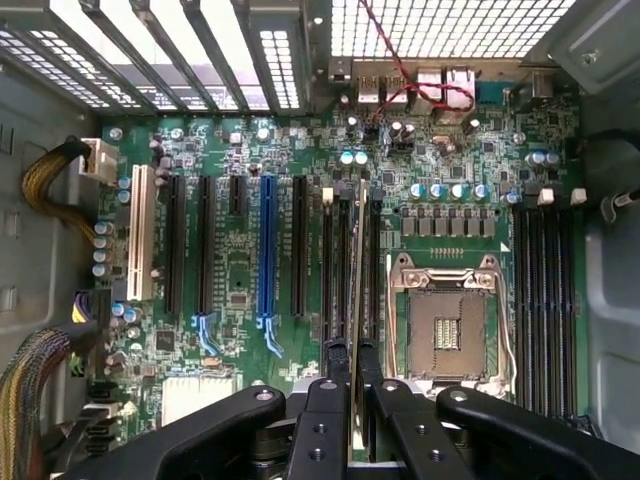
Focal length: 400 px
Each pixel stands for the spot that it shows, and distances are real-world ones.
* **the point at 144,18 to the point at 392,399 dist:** 17.4 cm
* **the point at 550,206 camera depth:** 24.3 cm
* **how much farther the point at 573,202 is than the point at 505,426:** 15.3 cm
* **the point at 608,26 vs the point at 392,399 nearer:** the point at 392,399
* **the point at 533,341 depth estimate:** 24.8 cm
